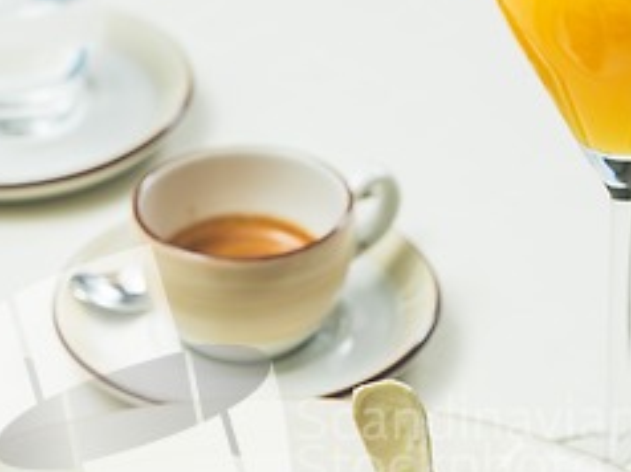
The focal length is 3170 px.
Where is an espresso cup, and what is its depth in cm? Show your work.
Location: (255, 245)
Edges: (157, 266), (396, 210)
Size in the image = √((396 − 157)² + (266 − 210)²) = 245 px
Physical size ≈ 7.7 cm
Distance = focal length × physical size ÷ size in the image = 3170 × 7.7 ÷ 245 = 99.6 cm
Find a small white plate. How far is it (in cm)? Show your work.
Location: (306, 372)
Edges: (57, 330), (438, 319)
Size in the image = √((438 − 57)² + (330 − 319)²) = 381 px
Physical size ≈ 11.9 cm
Distance = focal length × physical size ÷ size in the image = 3170 × 11.9 ÷ 381 = 99.0 cm
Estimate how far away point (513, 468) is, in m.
0.882
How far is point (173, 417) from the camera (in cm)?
91.7
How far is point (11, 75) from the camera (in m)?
1.101
